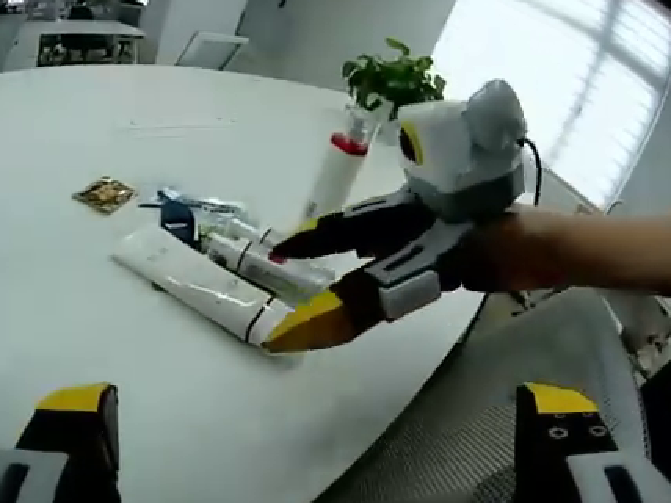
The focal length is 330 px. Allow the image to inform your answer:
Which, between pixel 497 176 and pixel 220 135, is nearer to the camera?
pixel 497 176

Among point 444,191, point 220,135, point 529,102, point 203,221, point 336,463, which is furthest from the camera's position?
point 529,102

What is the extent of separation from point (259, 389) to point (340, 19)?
324.4cm

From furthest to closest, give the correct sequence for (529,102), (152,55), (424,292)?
(152,55), (529,102), (424,292)

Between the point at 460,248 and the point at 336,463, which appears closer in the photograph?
the point at 460,248

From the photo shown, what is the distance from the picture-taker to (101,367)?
0.600ft

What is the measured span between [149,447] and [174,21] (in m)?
3.038

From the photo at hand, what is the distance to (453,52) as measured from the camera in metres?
2.196

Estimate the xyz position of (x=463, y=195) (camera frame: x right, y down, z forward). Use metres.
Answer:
(0.072, -0.031, 0.176)

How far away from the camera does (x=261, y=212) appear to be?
424mm

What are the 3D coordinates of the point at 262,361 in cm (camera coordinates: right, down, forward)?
(-5.8, 8.9, 25.3)

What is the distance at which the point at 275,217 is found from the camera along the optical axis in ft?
1.400

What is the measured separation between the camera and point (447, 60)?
2250mm

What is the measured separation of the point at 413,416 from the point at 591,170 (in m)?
2.472

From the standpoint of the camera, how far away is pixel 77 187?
0.308 metres

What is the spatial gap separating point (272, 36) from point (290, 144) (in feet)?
10.423

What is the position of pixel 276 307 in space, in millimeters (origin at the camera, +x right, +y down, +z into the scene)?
(-47, 46, 264)

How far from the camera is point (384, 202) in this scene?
248 mm

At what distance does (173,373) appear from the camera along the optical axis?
21.0 centimetres

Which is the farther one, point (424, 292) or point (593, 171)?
point (593, 171)

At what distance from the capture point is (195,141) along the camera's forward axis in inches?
20.45

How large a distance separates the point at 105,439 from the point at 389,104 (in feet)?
3.675

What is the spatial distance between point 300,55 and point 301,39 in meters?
0.173
